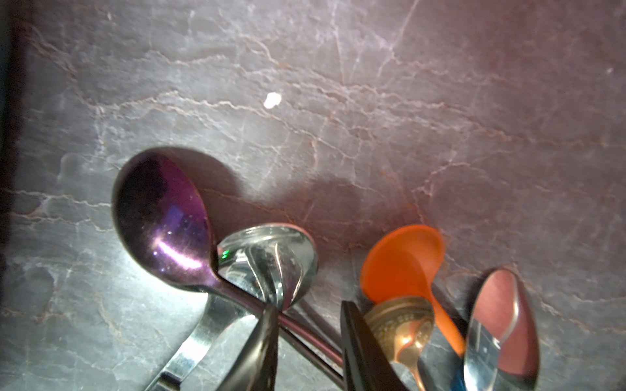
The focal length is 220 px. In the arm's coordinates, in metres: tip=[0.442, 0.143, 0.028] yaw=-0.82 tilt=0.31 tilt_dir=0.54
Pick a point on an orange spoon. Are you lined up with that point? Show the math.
Orange spoon: pixel (403, 261)
Going straight down, the gripper lands at: (308, 293)
Offset right in the picture ≈ 0.045 m
Offset up in the picture ≈ 0.019 m
Picture right, in the arm's axes = (cos(yaw), sin(yaw)) = (cos(-0.82), sin(-0.82)) = (0.682, -0.731)
Picture up, in the arm's axes = (-sin(yaw), cos(yaw)) = (0.731, 0.682)
Move = offset right × picture right + offset up × picture up = 0.045 × (0.682, -0.731) + 0.019 × (0.731, 0.682) = (0.045, -0.020) m
Goal = tip + move = (0.442, 0.143) + (0.045, -0.020) = (0.487, 0.123) m
Length of the move = √(0.045² + (-0.020)²) = 0.049 m
Lined up (within 0.02 m)? 0.049 ≥ 0.02, so no
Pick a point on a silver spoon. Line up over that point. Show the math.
Silver spoon: pixel (271, 261)
Going straight down, the gripper lands at: (308, 293)
Offset right in the picture ≈ -0.016 m
Offset up in the picture ≈ 0.022 m
Picture right, in the arm's axes = (cos(yaw), sin(yaw)) = (cos(-0.82), sin(-0.82)) = (0.682, -0.731)
Picture up, in the arm's axes = (-sin(yaw), cos(yaw)) = (0.731, 0.682)
Move = offset right × picture right + offset up × picture up = -0.016 × (0.682, -0.731) + 0.022 × (0.731, 0.682) = (0.005, 0.027) m
Goal = tip + move = (0.442, 0.143) + (0.005, 0.027) = (0.447, 0.170) m
Length of the move = √(0.005² + 0.027²) = 0.027 m
Lined up to begin with (within 0.02 m)? 0.027 ≥ 0.02, so no
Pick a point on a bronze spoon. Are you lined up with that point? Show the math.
Bronze spoon: pixel (403, 325)
Going straight down, the gripper lands at: (308, 293)
Offset right in the picture ≈ 0.041 m
Offset up in the picture ≈ -0.003 m
Picture right, in the arm's axes = (cos(yaw), sin(yaw)) = (cos(-0.82), sin(-0.82)) = (0.682, -0.731)
Picture up, in the arm's axes = (-sin(yaw), cos(yaw)) = (0.731, 0.682)
Move = offset right × picture right + offset up × picture up = 0.041 × (0.682, -0.731) + (-0.003) × (0.731, 0.682) = (0.026, -0.032) m
Goal = tip + move = (0.442, 0.143) + (0.026, -0.032) = (0.468, 0.111) m
Length of the move = √(0.026² + (-0.032)²) = 0.041 m
Lined up (within 0.02 m)? 0.041 ≥ 0.02, so no
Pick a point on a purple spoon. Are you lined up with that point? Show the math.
Purple spoon: pixel (162, 220)
Going straight down, the gripper lands at: (308, 293)
Offset right in the picture ≈ -0.058 m
Offset up in the picture ≈ 0.040 m
Picture right, in the arm's axes = (cos(yaw), sin(yaw)) = (cos(-0.82), sin(-0.82)) = (0.682, -0.731)
Picture up, in the arm's axes = (-sin(yaw), cos(yaw)) = (0.731, 0.682)
Move = offset right × picture right + offset up × picture up = -0.058 × (0.682, -0.731) + 0.040 × (0.731, 0.682) = (-0.010, 0.070) m
Goal = tip + move = (0.442, 0.143) + (-0.010, 0.070) = (0.432, 0.213) m
Length of the move = √((-0.010)² + 0.070²) = 0.071 m
Lined up (within 0.02 m)? 0.071 ≥ 0.02, so no
